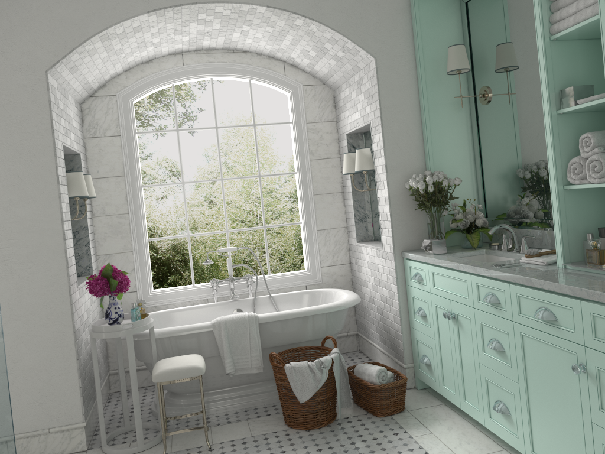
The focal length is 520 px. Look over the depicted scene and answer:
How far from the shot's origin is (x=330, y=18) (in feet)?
13.8

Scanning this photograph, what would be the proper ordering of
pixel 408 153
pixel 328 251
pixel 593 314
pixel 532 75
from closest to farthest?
pixel 593 314 → pixel 532 75 → pixel 408 153 → pixel 328 251

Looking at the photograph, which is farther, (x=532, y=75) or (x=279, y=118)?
(x=279, y=118)

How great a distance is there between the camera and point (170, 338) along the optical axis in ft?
13.4

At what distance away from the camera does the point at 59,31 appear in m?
3.77

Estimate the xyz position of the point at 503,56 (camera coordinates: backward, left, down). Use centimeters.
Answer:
(-392, -150, -111)

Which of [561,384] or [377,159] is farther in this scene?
[377,159]

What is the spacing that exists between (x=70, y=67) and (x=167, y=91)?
6.20m

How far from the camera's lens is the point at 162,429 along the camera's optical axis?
11.7 feet

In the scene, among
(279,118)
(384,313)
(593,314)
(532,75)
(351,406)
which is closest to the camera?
(593,314)

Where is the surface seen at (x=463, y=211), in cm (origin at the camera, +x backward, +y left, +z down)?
(-414, -127, 5)

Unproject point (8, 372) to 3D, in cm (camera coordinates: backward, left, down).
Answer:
(-368, 207, 118)

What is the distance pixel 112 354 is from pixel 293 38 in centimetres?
340

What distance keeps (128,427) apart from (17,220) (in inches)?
70.2

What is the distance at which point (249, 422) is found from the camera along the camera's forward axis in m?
3.99

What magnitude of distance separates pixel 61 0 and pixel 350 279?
362 centimetres

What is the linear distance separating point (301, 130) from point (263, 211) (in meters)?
0.92

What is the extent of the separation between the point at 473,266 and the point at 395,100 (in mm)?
1668

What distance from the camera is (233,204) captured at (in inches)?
406

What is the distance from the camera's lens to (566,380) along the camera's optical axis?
2543mm

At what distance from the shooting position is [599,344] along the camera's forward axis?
7.55ft

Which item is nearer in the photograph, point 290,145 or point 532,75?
point 532,75

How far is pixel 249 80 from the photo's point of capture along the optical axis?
209 inches
